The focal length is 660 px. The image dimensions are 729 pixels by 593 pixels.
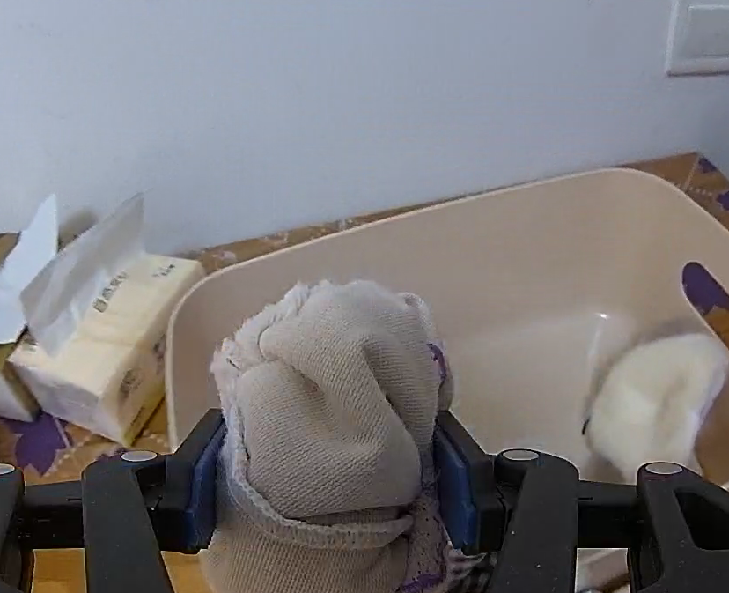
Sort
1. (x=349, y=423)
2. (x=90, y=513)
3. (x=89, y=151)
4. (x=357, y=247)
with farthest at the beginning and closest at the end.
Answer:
(x=89, y=151), (x=357, y=247), (x=349, y=423), (x=90, y=513)

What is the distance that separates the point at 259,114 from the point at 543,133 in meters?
0.255

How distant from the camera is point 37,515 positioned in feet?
0.285

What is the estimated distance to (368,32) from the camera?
487mm

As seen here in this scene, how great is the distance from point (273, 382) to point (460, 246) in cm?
28.9

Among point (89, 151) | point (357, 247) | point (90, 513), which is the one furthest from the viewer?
point (89, 151)

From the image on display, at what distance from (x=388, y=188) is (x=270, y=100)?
135 mm

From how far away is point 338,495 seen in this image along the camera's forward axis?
0.381 feet

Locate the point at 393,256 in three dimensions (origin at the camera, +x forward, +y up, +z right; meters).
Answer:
(0.389, 0.023, 0.018)

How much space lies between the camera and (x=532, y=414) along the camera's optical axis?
407 mm

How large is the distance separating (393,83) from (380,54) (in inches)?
1.11

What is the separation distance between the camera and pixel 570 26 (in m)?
0.499

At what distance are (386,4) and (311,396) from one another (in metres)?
0.429

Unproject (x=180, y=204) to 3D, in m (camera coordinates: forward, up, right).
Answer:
(0.552, 0.080, -0.160)

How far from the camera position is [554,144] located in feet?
1.898

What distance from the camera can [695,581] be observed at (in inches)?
2.53

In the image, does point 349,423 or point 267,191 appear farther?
point 267,191

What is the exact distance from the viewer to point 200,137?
0.520 metres

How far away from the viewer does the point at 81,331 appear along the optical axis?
1.320ft

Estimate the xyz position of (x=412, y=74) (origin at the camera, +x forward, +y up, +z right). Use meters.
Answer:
(0.518, 0.182, 0.040)

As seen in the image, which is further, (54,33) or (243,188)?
(243,188)

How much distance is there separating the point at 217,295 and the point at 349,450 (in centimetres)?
26.0
